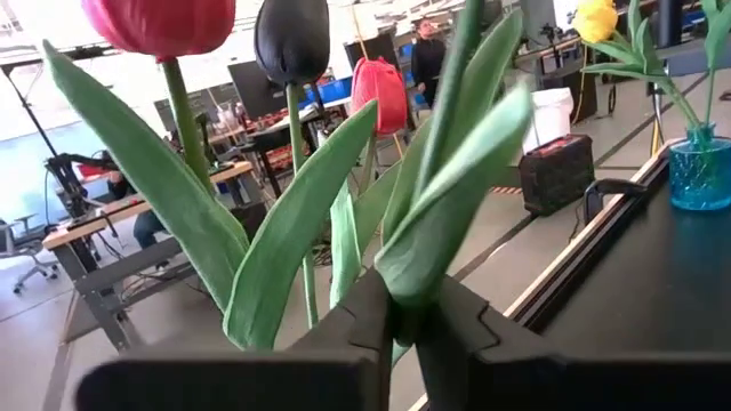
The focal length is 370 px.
[INFO] the green tulip leaf near (x=423, y=257) depth: 7 centimeters
[INFO] gripper-frame in-plane gripper move to the green tulip leaf near (x=423, y=257): right: 0 centimeters and up: 2 centimeters
